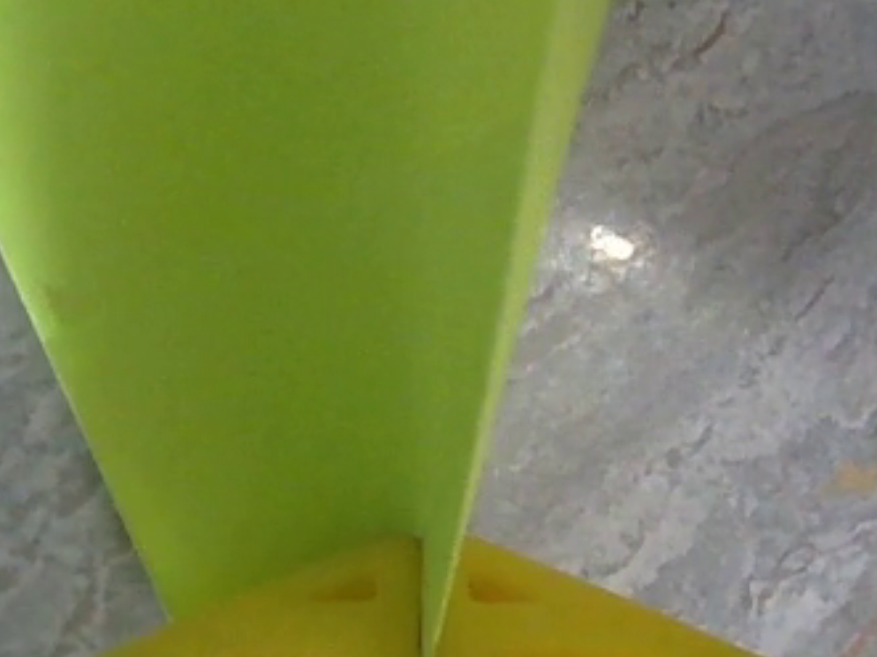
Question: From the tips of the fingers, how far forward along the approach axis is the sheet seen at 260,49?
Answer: 0.005 m

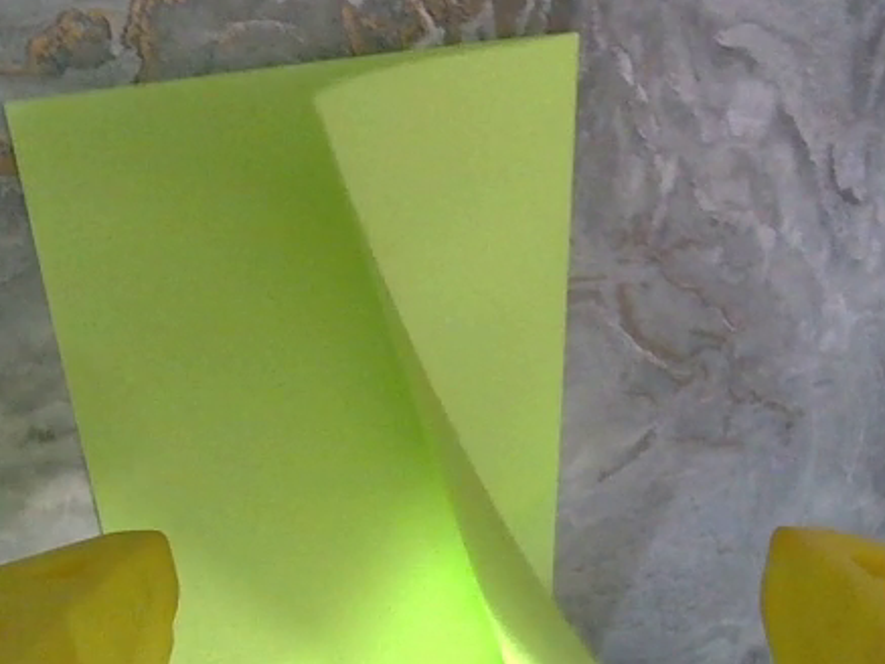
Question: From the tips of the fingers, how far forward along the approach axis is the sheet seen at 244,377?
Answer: 0.028 m

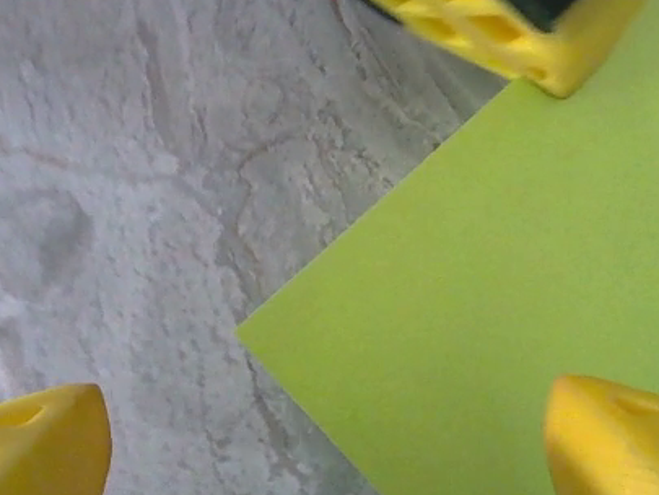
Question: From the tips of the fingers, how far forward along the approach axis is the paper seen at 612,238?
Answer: 0.036 m

